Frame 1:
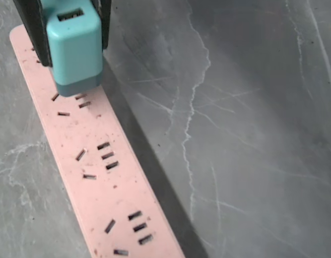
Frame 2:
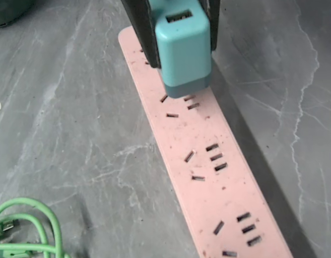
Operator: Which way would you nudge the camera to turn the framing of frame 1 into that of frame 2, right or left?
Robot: left
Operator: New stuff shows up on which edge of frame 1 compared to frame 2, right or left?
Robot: right
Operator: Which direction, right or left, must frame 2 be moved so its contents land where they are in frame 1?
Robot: left
